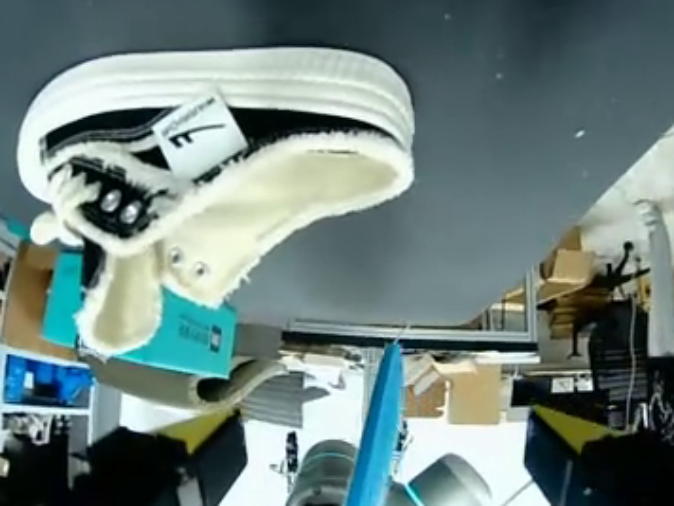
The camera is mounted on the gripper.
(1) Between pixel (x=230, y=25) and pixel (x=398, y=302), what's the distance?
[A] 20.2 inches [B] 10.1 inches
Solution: [A]
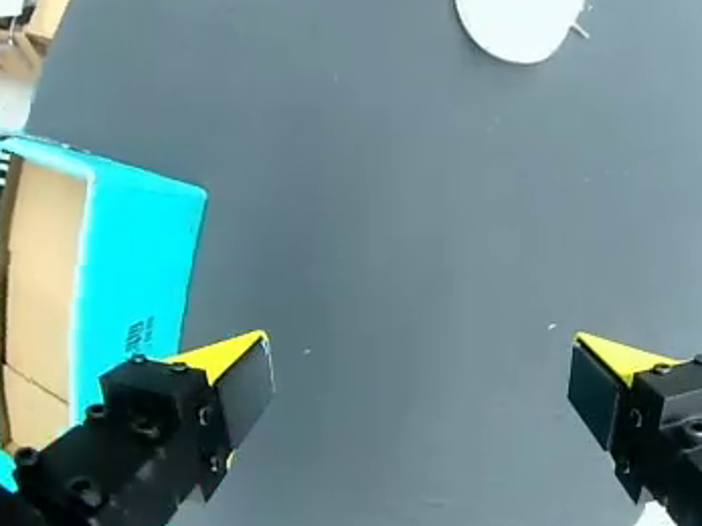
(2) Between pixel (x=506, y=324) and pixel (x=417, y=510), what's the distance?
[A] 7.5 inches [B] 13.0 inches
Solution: [A]
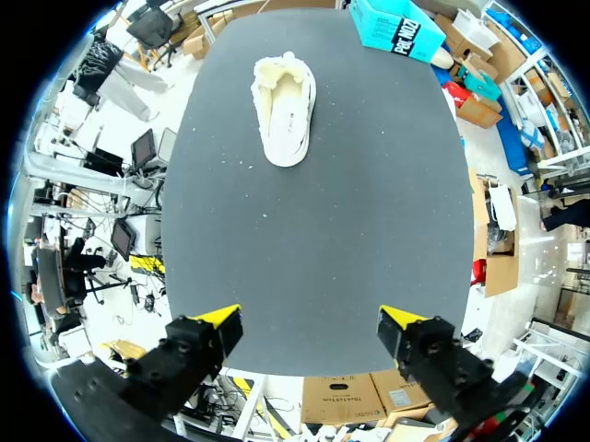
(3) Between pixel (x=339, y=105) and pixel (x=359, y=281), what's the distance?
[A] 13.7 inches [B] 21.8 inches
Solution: [A]
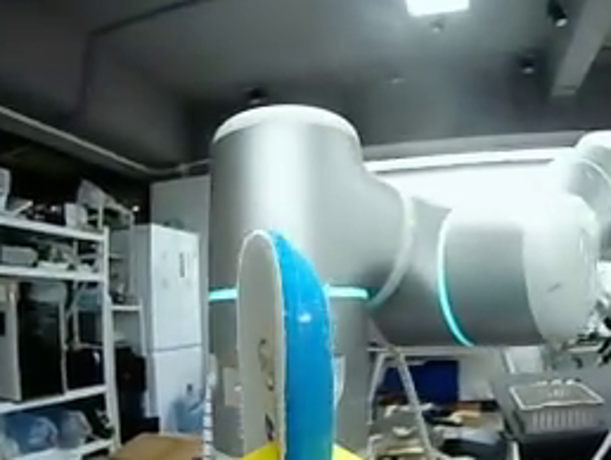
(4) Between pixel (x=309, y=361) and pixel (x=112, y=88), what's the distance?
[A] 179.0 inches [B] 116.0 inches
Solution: [A]
